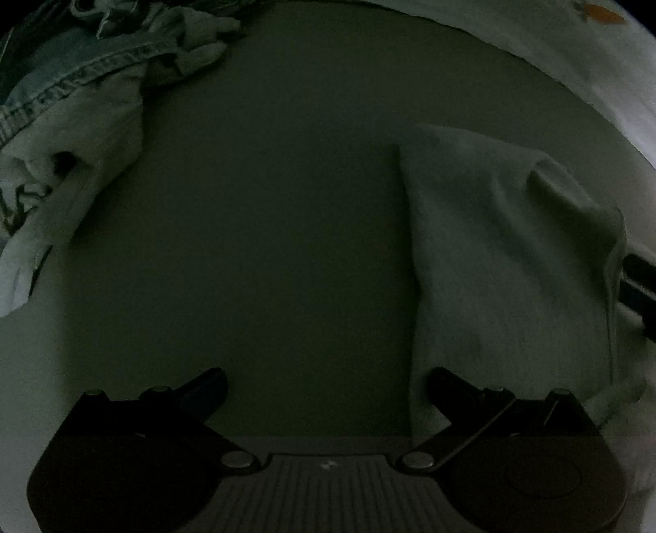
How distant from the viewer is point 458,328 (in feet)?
0.480

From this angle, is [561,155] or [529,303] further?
[561,155]

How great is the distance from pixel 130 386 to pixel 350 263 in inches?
5.49

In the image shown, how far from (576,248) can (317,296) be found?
181mm

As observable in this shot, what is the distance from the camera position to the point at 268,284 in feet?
0.511

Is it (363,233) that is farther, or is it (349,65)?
(349,65)

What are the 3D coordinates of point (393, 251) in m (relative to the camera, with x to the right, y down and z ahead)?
(0.035, -0.026, 0.164)

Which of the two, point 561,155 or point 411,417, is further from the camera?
point 561,155

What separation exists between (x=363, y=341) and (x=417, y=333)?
2.8 cm

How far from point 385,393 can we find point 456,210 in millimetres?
111

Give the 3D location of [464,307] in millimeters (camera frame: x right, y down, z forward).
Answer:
(71, 4, 150)

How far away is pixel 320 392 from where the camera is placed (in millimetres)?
144

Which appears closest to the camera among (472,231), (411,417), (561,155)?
(411,417)

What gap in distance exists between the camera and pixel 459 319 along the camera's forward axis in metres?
0.148

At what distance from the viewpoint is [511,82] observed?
22.2 cm

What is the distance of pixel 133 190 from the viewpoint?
166 mm

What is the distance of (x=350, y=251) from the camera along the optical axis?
0.163m

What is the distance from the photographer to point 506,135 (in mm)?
197

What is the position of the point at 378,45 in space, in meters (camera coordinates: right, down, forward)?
(0.047, -0.245, 0.217)

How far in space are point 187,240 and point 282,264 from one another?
2.31 inches

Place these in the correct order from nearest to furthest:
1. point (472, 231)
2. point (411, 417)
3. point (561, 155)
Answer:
point (411, 417), point (472, 231), point (561, 155)

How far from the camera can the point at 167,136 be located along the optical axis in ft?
0.585
